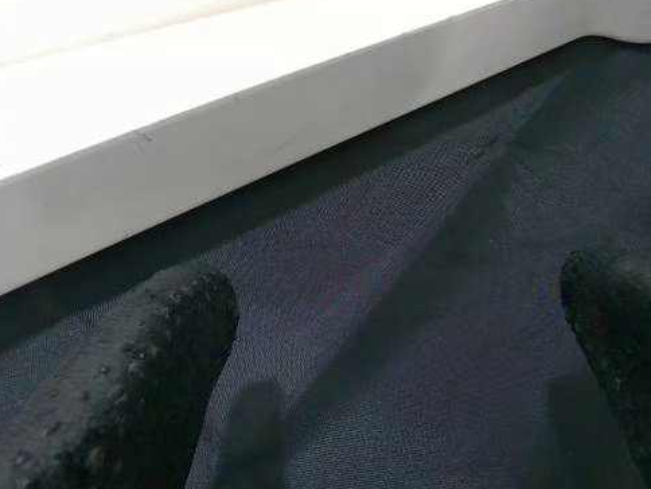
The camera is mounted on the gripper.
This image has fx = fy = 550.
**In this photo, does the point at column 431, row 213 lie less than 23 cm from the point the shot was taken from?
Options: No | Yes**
Yes

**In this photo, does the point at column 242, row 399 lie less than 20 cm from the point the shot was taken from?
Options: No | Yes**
Yes

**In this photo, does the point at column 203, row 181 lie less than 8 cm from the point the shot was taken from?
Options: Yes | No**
No

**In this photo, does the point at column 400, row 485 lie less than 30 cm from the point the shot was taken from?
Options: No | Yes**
Yes

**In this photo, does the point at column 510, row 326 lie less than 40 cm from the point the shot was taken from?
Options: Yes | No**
Yes

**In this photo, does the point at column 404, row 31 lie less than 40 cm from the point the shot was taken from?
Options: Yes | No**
Yes

